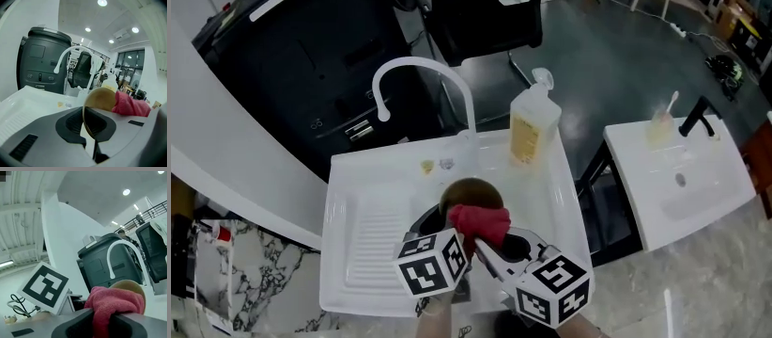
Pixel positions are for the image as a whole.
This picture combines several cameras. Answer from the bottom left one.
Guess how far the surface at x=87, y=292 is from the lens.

about 777 millimeters

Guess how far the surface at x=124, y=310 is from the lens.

about 60 millimeters

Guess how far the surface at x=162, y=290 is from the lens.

about 662 millimeters

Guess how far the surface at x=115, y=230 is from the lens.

about 5475 millimeters

